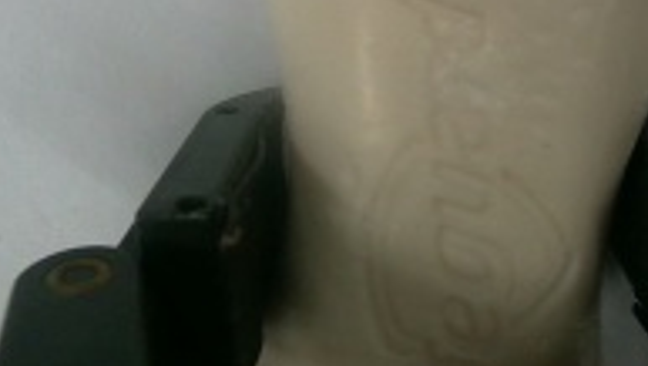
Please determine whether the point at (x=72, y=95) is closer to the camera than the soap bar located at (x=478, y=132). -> No
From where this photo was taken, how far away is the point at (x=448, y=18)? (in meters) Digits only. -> 0.072
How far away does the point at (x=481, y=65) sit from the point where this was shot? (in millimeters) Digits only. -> 72
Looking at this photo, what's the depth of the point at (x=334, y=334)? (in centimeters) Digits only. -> 8.0
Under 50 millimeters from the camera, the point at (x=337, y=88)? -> No
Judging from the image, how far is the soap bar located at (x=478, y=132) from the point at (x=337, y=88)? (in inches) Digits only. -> 0.6
